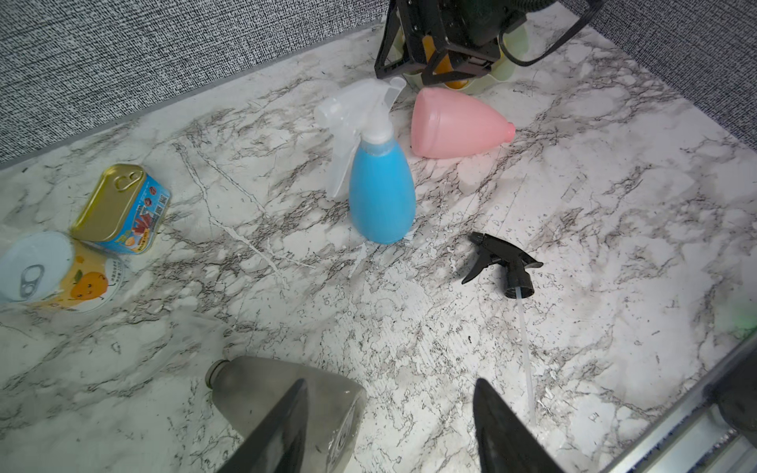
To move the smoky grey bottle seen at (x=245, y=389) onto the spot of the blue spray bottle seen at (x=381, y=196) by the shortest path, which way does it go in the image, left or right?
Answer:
right
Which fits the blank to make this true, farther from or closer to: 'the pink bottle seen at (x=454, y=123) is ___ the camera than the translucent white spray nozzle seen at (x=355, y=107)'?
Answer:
farther from
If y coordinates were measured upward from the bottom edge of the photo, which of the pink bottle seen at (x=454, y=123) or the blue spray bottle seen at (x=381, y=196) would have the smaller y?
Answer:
the blue spray bottle
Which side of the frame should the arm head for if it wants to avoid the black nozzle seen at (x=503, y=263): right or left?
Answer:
left
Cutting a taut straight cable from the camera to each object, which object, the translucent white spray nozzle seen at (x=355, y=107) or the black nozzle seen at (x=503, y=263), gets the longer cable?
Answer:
the black nozzle
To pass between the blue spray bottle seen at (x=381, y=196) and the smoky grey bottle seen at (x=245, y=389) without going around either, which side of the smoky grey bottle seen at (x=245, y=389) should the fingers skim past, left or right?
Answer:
right
